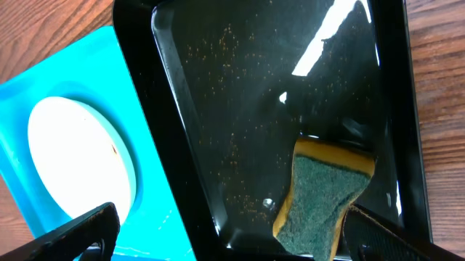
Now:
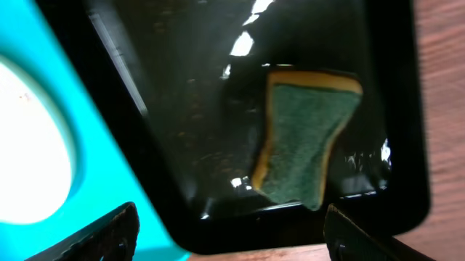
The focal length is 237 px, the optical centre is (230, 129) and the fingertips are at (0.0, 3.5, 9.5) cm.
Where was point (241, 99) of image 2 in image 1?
[273, 155]
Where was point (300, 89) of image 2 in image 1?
[317, 163]
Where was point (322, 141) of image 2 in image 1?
[334, 208]
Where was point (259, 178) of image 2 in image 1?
[277, 227]
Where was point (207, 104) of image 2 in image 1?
[243, 154]
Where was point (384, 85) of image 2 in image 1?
[401, 168]
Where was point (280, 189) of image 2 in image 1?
[293, 241]
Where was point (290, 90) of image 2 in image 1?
[308, 162]
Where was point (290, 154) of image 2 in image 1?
[304, 214]
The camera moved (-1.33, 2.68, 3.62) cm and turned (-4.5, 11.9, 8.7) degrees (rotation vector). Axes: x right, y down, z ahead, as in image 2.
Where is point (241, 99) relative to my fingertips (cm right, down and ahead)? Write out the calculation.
In image 1: (273, 155)
Lens distortion: small
Corrected for the turn = (273, 155) rotated by (4.5, -11.9, -8.7) degrees = (225, 133)
Disparity in y = 133 - 99 = 34 px
Pixels from centre = 133 - 129 = 4 px
Depth = (focal length * move down - pixels from centre * move ahead) / disparity = (237 * 2.68 - 4 * 3.62) / 34 = (635.16 - 14.48) / 34 = 620.68 / 34 = 18.3 cm
Right of the camera = (x - centre x) * depth / focal length = (241 - 230) * 18.3 / 237 = 0.8 cm
Down from the camera = (y - centre y) * depth / focal length = (99 - 129) * 18.3 / 237 = -2.3 cm
From the fingertips = (right, down, depth) - fingertips = (0.8, -2.3, 18.3) - (0.0, 3.5, 9.5) = (0.8, -5.8, 8.8) cm
Between the fingers? no
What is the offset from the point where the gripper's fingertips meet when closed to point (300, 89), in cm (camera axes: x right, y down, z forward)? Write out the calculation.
In image 1: (317, 163)
Lens distortion: small
Corrected for the turn = (317, 163) rotated by (4.5, -11.9, -8.7) degrees = (267, 134)
Disparity in y = 134 - 89 = 45 px
Pixels from centre = 134 - 129 = 5 px
Depth = (focal length * move down - pixels from centre * move ahead) / disparity = (237 * 2.68 - 5 * 3.62) / 45 = (635.16 - 18.1) / 45 = 617.06 / 45 = 13.7 cm
Right of the camera = (x - centre x) * depth / focal length = (300 - 230) * 13.7 / 237 = 4.0 cm
Down from the camera = (y - centre y) * depth / focal length = (89 - 129) * 13.7 / 237 = -2.3 cm
From the fingertips = (right, down, depth) - fingertips = (4.0, -2.3, 13.7) - (0.0, 3.5, 9.5) = (4.0, -5.8, 4.2) cm
Between the fingers? no
